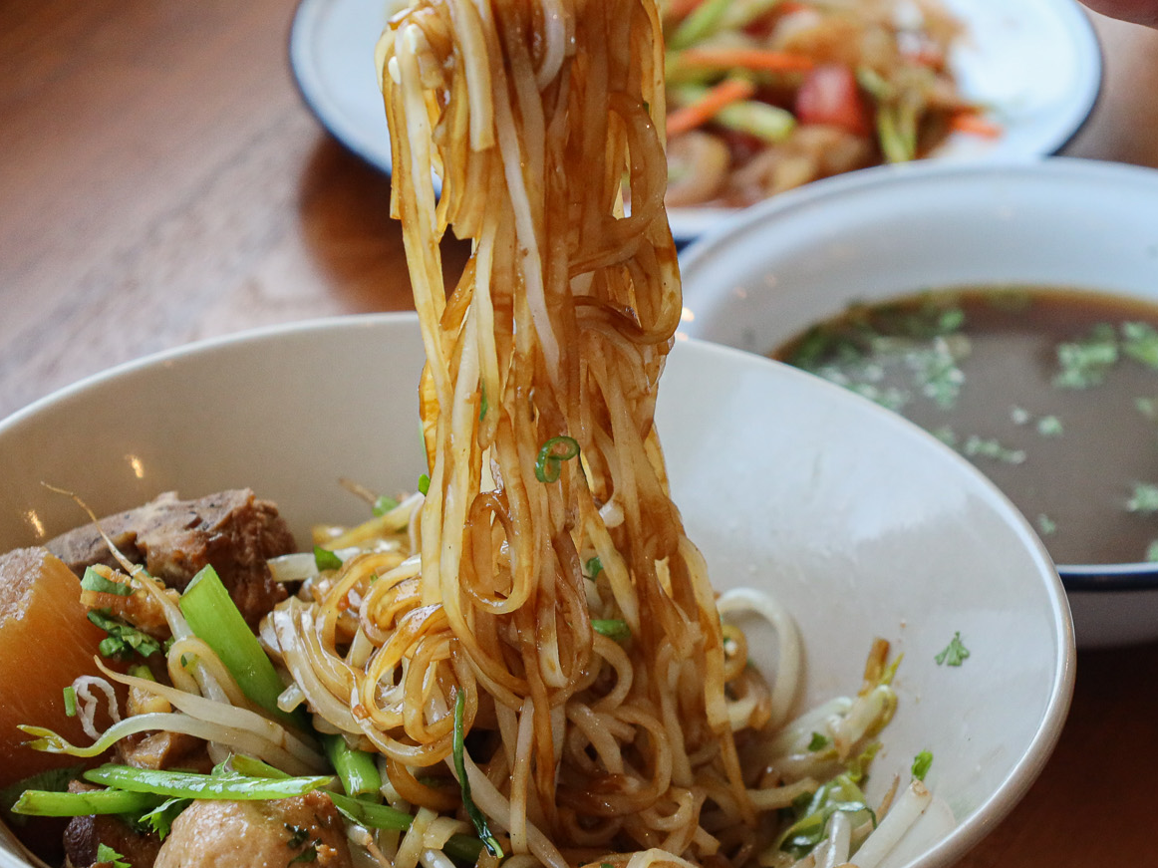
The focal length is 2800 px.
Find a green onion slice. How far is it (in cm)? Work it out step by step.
Pixel: (201, 784)
Edges: (87, 778), (330, 782)
Size in the image = √((330 - 87)² + (782 - 778)²) = 243 px
Actual size ≈ 3.8 cm
Depth = focal length · actual size / size in the image = 2800 · 3.8 / 243 = 43.8 cm
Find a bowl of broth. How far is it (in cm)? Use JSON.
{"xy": [1113, 362], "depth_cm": 57.3}
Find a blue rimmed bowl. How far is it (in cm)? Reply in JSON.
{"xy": [1138, 264], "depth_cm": 58.3}
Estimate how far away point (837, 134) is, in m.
0.66
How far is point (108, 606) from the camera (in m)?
0.46
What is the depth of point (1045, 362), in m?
0.57
